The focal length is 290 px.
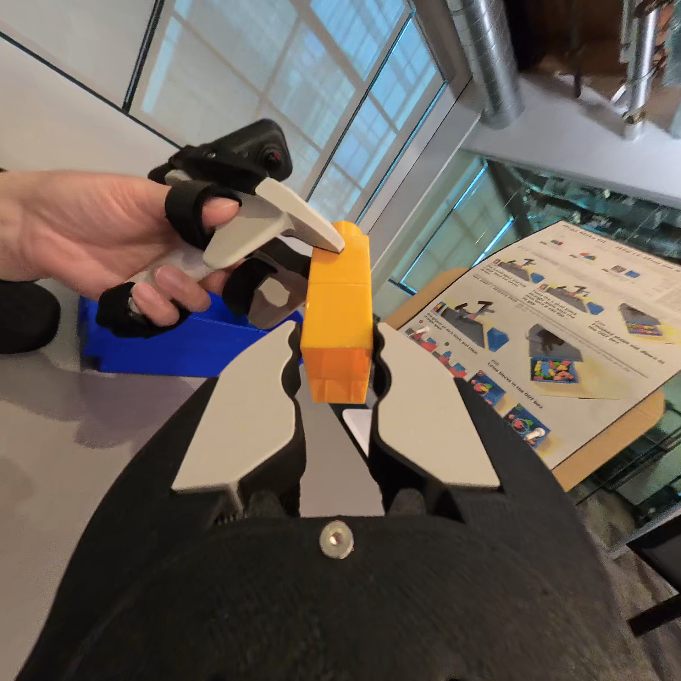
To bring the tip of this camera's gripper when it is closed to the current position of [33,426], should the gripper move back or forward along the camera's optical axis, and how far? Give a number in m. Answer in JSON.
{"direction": "forward", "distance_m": 0.096}

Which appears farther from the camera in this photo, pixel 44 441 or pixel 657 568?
pixel 657 568

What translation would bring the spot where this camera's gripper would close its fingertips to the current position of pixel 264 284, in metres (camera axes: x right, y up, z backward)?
(-0.053, 0.033, -0.059)

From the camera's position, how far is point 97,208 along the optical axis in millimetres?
157

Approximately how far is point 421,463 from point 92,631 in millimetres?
61

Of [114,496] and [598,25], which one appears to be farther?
[598,25]

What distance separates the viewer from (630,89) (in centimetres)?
186.6

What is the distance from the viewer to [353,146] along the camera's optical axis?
2977mm

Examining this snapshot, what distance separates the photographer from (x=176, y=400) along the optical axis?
0.34 meters

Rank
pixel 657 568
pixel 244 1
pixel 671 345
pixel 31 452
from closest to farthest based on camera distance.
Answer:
pixel 31 452 < pixel 671 345 < pixel 657 568 < pixel 244 1

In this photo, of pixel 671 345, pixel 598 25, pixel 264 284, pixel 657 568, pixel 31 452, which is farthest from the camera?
pixel 598 25

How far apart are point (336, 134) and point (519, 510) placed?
345.0cm

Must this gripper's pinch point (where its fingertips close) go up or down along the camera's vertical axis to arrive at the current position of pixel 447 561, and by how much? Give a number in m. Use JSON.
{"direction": "down", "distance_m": 0.043}

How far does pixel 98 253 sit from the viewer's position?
0.17 m

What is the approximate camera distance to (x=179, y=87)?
209.0cm

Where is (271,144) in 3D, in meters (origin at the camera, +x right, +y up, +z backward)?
(-0.055, 0.157, -0.230)

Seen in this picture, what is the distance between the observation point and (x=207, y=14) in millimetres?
1946

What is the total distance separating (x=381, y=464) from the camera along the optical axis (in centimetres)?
7.3

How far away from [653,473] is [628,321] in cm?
607.4

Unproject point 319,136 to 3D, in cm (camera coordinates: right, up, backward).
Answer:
(-20.0, 196.9, -275.2)

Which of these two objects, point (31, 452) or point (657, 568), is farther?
point (657, 568)

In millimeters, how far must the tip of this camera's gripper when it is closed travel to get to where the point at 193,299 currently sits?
104

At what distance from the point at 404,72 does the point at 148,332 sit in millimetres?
3746

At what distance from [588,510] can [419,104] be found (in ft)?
16.49

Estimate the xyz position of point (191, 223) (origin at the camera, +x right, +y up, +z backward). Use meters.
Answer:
(-0.078, 0.061, -0.150)

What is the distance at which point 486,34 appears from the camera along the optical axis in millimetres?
2158

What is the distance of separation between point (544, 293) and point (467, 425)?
17.89 inches
